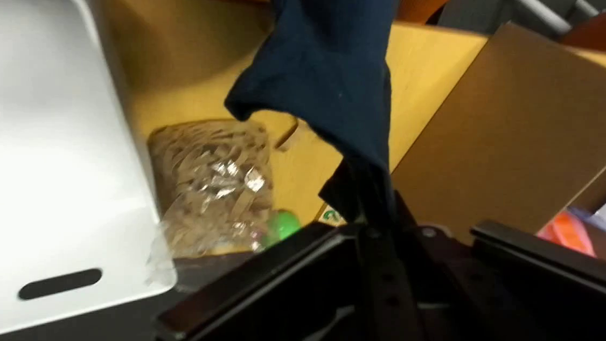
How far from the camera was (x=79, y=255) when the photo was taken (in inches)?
21.73

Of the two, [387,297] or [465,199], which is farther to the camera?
[465,199]

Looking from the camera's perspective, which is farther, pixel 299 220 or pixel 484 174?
pixel 299 220

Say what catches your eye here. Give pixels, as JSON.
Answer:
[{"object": "navy cloth", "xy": [335, 73]}]

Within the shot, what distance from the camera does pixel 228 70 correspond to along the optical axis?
0.518 meters

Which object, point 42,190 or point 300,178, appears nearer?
point 42,190

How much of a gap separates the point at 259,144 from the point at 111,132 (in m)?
0.196

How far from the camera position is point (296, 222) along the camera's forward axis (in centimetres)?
71.6

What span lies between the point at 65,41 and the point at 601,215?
828mm

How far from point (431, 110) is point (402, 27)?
16.1cm

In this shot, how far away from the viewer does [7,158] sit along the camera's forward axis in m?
0.505

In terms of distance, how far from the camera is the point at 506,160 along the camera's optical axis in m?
0.539

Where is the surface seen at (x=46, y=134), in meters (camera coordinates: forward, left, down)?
(0.500, 0.316, -0.044)

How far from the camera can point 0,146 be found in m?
0.494

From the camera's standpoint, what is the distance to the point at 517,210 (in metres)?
0.513

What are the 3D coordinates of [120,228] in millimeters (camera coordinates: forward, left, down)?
(582, 264, 84)

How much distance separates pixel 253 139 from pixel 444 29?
32.6 centimetres

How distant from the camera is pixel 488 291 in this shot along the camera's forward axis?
0.091 m
